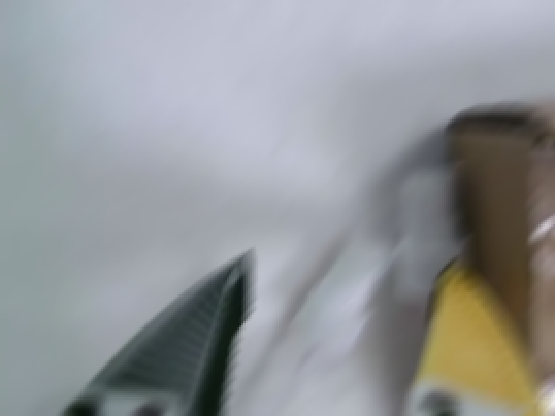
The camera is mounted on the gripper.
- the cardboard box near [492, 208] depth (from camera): 11 centimetres
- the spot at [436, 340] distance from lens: 9 centimetres
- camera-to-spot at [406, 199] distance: 12 centimetres
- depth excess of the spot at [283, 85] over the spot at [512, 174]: 3 centimetres
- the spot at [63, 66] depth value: 13 centimetres
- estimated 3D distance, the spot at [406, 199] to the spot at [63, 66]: 12 centimetres
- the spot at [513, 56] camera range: 13 centimetres
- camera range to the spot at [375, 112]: 14 centimetres
